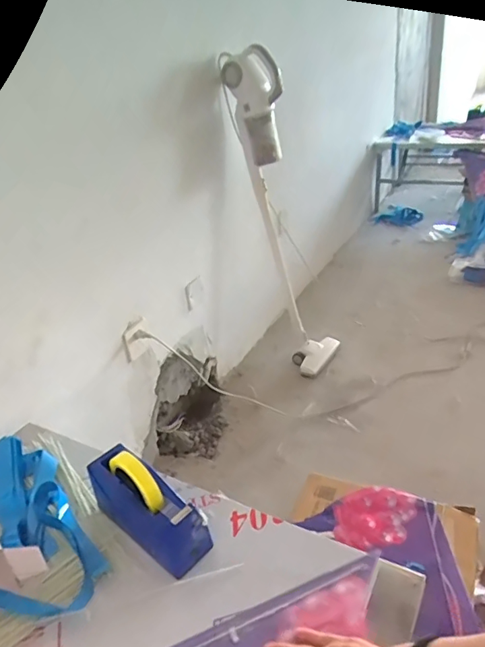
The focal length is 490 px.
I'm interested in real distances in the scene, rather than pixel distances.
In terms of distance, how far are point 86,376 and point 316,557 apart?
704mm

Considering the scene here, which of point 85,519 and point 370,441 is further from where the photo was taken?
point 370,441

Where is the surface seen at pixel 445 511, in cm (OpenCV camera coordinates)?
(44.0, 40.8, 106.4)

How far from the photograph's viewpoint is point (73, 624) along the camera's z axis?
62.6cm

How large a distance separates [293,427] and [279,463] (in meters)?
0.113

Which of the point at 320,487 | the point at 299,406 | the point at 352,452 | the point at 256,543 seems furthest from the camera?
the point at 299,406

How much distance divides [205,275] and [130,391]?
0.524 m

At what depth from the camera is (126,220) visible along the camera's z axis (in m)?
1.410

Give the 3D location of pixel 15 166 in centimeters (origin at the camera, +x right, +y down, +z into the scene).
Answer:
(-54.4, -37.8, 117.9)

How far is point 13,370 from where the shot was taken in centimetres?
102.8

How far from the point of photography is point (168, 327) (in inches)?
56.13

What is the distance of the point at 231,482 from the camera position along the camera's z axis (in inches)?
53.53

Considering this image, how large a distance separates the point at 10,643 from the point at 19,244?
738mm

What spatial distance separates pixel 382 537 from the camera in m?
1.033

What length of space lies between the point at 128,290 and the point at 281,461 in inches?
25.10

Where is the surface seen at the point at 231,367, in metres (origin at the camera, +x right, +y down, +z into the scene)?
(-0.042, 0.165, 1.839)

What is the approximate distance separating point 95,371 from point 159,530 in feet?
1.952

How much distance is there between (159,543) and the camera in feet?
2.238

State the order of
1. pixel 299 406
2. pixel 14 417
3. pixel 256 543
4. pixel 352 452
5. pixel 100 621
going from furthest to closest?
1. pixel 299 406
2. pixel 352 452
3. pixel 14 417
4. pixel 256 543
5. pixel 100 621

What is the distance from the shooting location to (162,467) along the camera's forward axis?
1.428 meters

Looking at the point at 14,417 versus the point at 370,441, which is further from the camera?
the point at 370,441

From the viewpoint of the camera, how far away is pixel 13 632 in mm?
626

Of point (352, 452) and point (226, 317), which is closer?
point (352, 452)
